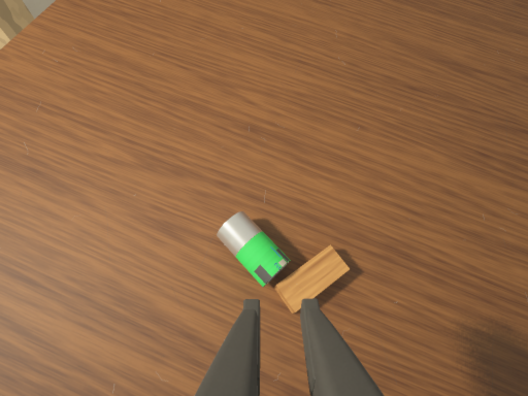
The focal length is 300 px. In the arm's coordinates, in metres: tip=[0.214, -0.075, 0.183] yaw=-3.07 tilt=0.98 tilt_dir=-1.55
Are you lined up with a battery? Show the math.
Battery: at (253, 248)
Spot straight below the gripper: (256, 319)
Offset right in the image ≈ -0.004 m
Offset up in the image ≈ 0.054 m
Image right, in the arm's axes = (cos(yaw), sin(yaw)) = (cos(-3.07), sin(-3.07)) = (-0.997, -0.072)
Image up, in the arm's axes = (-sin(yaw), cos(yaw)) = (0.072, -0.997)
Move = offset right × image right + offset up × image up = -0.004 × (-0.997, -0.072) + 0.054 × (0.072, -0.997) = (0.008, -0.054) m
Goal = tip + move = (0.214, -0.075) + (0.008, -0.054) = (0.222, -0.129) m
Length of the move = √(0.008² + (-0.054)²) = 0.055 m
Lined up (within 0.02 m)? 0.055 ≥ 0.02, so no
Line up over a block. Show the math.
Block: at (311, 278)
Spot straight below the gripper: (256, 319)
Offset right in the image ≈ 0.047 m
Offset up in the image ≈ 0.032 m
Image right, in the arm's axes = (cos(yaw), sin(yaw)) = (cos(-3.07), sin(-3.07)) = (-0.997, -0.072)
Image up, in the arm's axes = (-sin(yaw), cos(yaw)) = (0.072, -0.997)
Move = offset right × image right + offset up × image up = 0.047 × (-0.997, -0.072) + 0.032 × (0.072, -0.997) = (-0.045, -0.035) m
Goal = tip + move = (0.214, -0.075) + (-0.045, -0.035) = (0.169, -0.110) m
Length of the move = √((-0.045)² + (-0.035)²) = 0.057 m
Lined up already (within 0.02 m)? 0.057 ≥ 0.02, so no
